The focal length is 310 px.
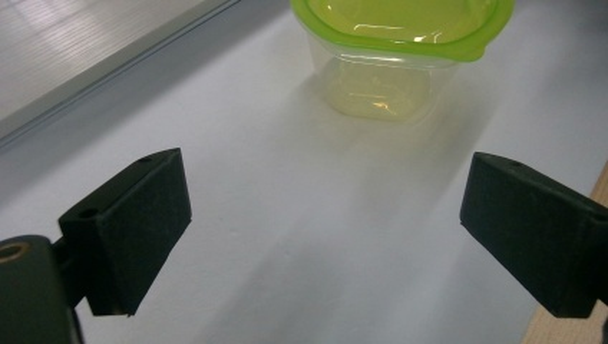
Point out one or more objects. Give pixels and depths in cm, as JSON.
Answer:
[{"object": "tub", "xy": [390, 55], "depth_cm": 12.6}]

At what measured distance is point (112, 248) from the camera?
6.5 centimetres

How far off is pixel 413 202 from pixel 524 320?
0.07 meters

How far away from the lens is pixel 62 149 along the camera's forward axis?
180 mm

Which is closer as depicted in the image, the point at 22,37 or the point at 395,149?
the point at 395,149

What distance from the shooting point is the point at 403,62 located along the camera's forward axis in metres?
0.13

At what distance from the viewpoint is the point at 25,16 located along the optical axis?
0.758 ft

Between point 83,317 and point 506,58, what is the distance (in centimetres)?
28.2

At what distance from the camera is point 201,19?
0.24 metres

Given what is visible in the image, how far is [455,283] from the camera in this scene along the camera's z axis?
0.14 meters

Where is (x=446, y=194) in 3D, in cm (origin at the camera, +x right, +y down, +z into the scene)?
(7.3, 1.1, 15.8)

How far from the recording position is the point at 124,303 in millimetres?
68

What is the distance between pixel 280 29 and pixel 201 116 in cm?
9.8

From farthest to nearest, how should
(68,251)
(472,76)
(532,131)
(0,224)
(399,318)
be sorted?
(472,76)
(532,131)
(0,224)
(399,318)
(68,251)

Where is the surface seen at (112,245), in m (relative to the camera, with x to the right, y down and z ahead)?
(-0.040, 0.016, 0.065)

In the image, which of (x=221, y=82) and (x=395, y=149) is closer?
(x=395, y=149)

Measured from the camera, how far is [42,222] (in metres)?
0.16

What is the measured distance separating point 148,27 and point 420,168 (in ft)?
0.67
